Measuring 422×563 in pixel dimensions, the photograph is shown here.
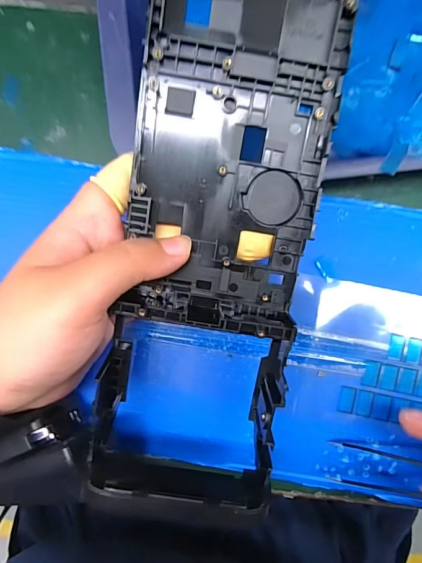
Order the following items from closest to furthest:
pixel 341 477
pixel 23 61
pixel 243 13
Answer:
pixel 243 13 → pixel 341 477 → pixel 23 61

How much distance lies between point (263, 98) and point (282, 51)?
0.017 meters

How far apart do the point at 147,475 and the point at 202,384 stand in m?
0.058

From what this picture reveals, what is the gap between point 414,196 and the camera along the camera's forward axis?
0.213m

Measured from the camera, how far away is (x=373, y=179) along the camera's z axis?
0.213 m

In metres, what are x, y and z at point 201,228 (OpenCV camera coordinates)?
(-0.004, -0.021, 0.162)

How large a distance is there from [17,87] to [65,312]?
6.25 inches

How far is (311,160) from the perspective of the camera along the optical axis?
0.156 metres

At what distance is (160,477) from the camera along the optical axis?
0.204m

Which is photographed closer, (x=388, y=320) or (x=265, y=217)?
(x=265, y=217)

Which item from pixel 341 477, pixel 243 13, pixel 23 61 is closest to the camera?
pixel 243 13

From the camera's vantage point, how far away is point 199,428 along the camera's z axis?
20.6 cm

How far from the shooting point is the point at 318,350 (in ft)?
0.664

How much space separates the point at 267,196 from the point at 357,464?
0.148 m

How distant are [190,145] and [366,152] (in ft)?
0.342

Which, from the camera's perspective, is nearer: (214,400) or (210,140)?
(210,140)

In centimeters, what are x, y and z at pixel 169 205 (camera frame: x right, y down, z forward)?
(-1.7, -3.0, 16.0)

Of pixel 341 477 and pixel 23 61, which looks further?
pixel 23 61

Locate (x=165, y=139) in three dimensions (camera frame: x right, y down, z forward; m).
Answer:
(-0.018, -0.055, 0.155)

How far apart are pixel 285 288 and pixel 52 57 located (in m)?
0.181

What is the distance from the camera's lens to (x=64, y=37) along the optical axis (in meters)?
0.220

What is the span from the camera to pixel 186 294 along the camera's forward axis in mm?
167

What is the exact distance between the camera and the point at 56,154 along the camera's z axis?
21.7 cm
